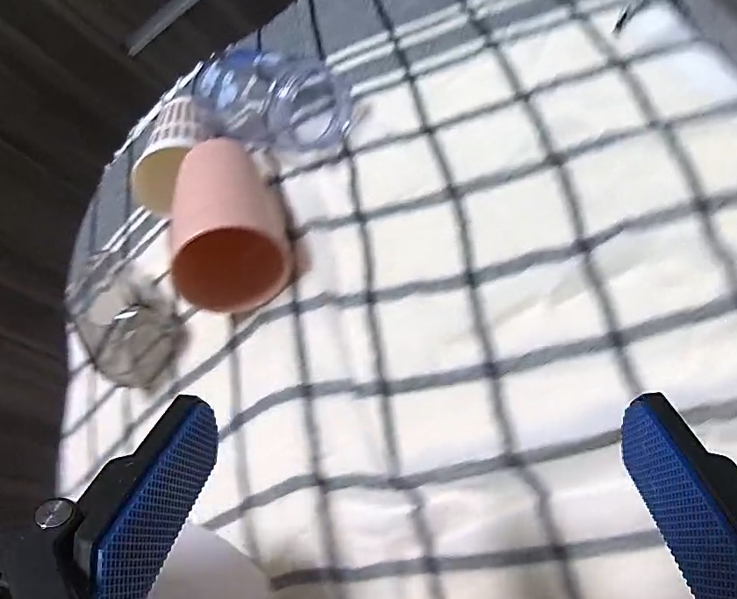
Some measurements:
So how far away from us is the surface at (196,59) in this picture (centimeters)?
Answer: roughly 95.3 centimeters
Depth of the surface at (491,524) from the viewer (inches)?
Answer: roughly 8.6 inches
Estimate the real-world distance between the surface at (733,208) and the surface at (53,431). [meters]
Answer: roughly 1.070 meters
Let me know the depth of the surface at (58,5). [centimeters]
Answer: roughly 76.5 centimeters
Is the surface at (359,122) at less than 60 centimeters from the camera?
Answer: yep
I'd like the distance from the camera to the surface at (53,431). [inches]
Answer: roughly 34.9 inches
